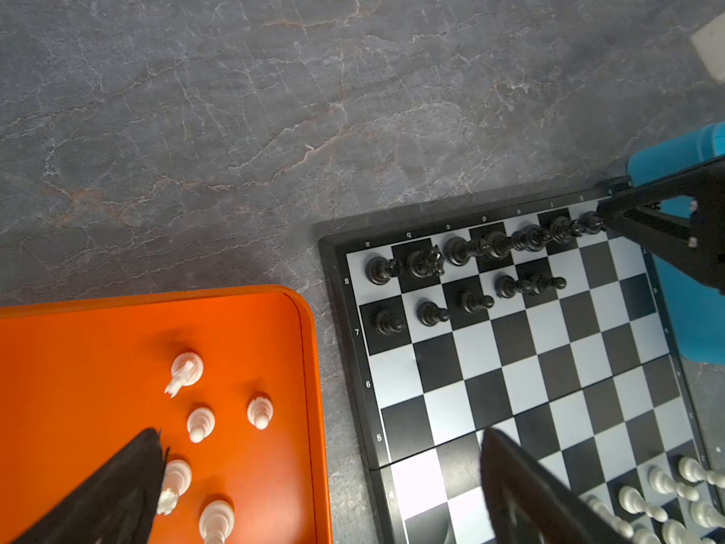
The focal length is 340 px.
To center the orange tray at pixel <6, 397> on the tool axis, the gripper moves 17.2 cm left and 6.4 cm down.
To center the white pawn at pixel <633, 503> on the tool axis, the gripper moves 22.6 cm right and 17.5 cm down.
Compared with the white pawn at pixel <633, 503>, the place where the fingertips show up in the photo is higher.
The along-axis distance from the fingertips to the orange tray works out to 7.4 cm.
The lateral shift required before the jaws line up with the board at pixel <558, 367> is 17.7 cm right.
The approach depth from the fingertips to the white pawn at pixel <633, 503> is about 7.9 cm.
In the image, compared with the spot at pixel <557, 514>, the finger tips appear higher.
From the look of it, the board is 25.3 cm from the camera.
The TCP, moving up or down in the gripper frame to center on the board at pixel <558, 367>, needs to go 9.9 cm down.
